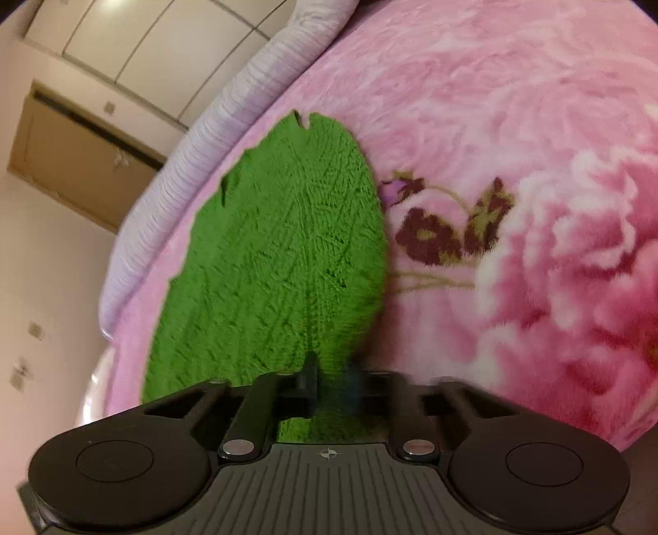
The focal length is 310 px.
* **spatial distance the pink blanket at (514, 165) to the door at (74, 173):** 254 cm
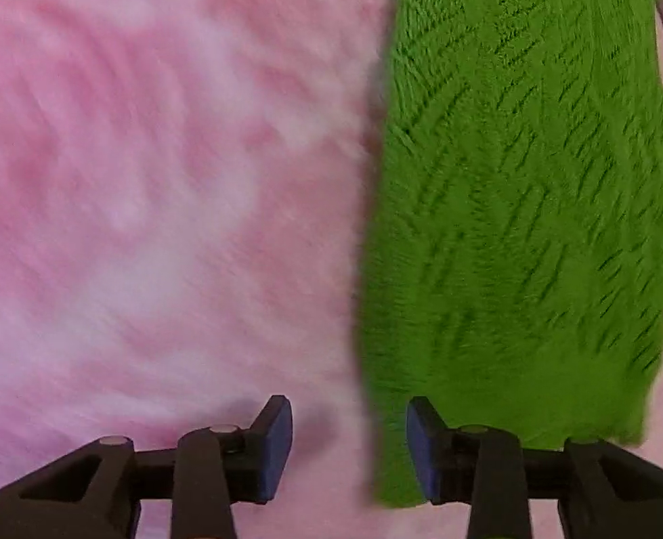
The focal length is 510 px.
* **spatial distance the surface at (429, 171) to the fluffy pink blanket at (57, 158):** 14 cm
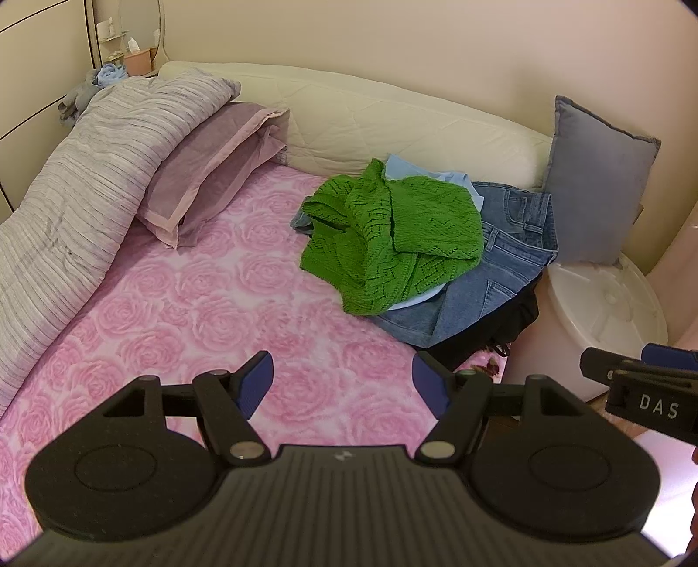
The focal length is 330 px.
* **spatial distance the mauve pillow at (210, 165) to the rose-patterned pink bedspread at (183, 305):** 33 cm
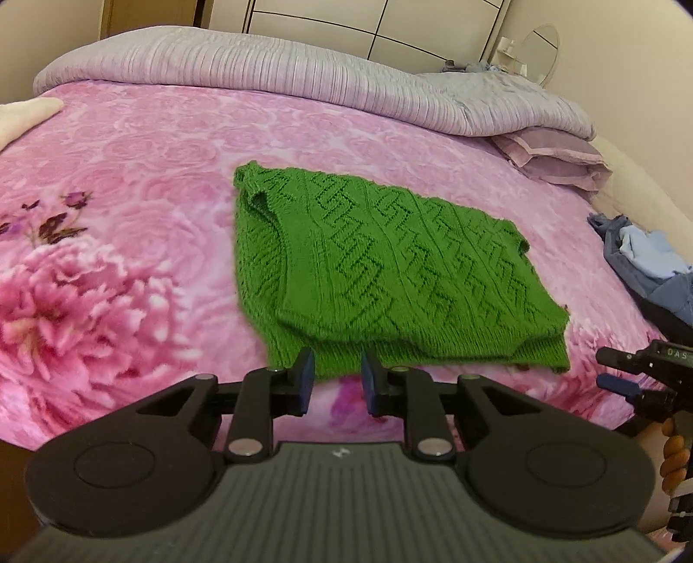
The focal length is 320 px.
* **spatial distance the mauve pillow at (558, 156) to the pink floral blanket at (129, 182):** 115 cm
